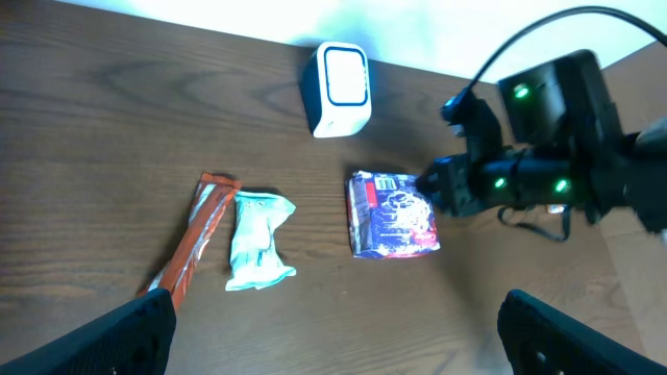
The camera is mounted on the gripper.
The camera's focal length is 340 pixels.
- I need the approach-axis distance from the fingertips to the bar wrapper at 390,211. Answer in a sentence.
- Moving straight along its axis, the tool tip reaches the level of the bar wrapper at 390,211 after 343 millimeters.
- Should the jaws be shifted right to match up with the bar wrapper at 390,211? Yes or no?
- Yes
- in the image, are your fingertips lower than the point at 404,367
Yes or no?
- No.
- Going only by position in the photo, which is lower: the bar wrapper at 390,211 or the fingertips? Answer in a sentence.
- In the photo, the fingertips appear lower than the bar wrapper at 390,211.
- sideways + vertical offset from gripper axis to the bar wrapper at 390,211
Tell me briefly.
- It's 76 millimeters to the right and 168 millimeters down.
